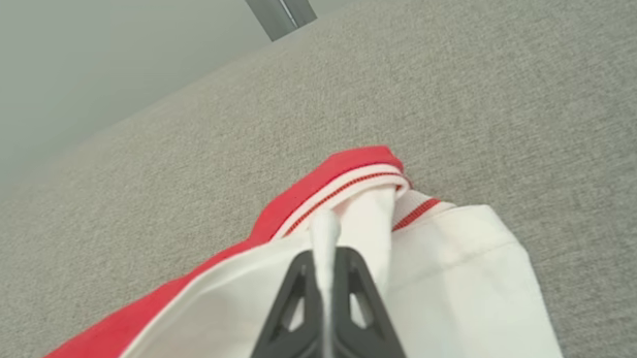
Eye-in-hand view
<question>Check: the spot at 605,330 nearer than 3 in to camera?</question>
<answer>no</answer>
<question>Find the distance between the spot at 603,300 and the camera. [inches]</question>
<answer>The spot at 603,300 sits about 5.6 in away.</answer>
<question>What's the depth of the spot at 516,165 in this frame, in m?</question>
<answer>Close to 0.187 m.</answer>
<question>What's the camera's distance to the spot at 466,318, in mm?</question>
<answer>Somewhere near 146 mm.</answer>
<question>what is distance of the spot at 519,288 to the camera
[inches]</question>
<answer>The depth is 5.9 in.</answer>
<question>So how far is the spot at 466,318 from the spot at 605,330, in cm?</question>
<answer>3.6 cm</answer>
